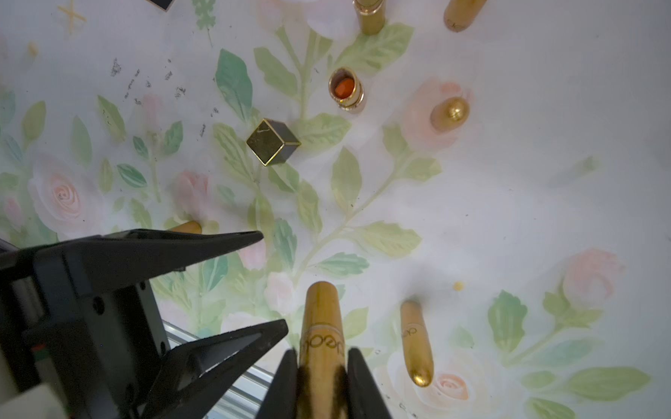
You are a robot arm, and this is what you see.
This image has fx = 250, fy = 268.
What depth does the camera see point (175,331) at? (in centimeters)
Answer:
The camera sees point (175,331) at a depth of 28.7cm.
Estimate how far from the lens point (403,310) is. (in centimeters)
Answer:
The range from the camera to point (403,310) is 21.9cm.
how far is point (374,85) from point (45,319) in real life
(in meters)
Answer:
Straight-line distance, point (45,319) to point (374,85): 0.216m.
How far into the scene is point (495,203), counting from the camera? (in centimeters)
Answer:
Point (495,203) lies at roughly 19.7cm from the camera.
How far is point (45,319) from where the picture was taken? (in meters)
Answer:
The z-distance from the camera to point (45,319) is 0.091m.
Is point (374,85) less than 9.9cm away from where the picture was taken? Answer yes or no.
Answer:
no
